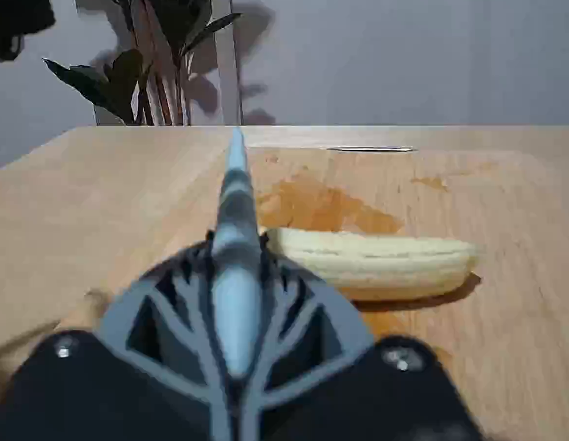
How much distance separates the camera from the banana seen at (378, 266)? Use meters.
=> around 0.216 meters
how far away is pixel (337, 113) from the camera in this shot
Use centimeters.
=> around 165.4 centimeters
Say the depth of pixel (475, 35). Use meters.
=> around 1.416 meters
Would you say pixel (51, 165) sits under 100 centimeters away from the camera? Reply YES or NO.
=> YES
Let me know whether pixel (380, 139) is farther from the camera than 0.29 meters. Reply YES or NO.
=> YES
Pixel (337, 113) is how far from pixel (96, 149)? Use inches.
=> around 49.5 inches
